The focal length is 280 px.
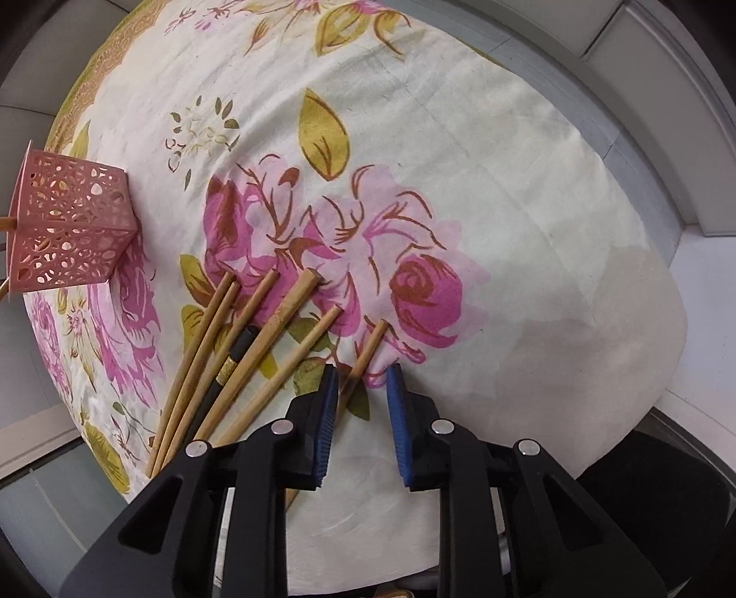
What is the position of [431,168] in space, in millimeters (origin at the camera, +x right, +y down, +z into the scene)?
(30, -59, 111)

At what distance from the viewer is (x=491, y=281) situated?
0.11 meters

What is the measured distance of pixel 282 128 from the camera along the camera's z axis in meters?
0.12

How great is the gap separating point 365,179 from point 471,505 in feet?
0.41

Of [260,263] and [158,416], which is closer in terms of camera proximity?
[260,263]

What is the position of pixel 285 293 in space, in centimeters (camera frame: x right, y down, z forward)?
(-3.7, -0.5, 13.2)

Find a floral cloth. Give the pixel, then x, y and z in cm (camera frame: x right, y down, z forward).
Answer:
[506, 207], at (6.2, -4.1, 10.6)

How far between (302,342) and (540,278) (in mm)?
112

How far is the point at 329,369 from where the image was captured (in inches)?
4.55

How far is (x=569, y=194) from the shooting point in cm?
9.7

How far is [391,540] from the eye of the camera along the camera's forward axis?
140mm

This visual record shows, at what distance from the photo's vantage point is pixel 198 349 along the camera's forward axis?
0.14 metres

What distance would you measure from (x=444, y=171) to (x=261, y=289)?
10.0cm

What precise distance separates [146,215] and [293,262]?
0.412ft

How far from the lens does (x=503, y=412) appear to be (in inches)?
4.62

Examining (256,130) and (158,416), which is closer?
(256,130)

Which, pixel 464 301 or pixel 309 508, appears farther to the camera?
pixel 309 508

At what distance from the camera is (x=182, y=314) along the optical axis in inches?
5.81
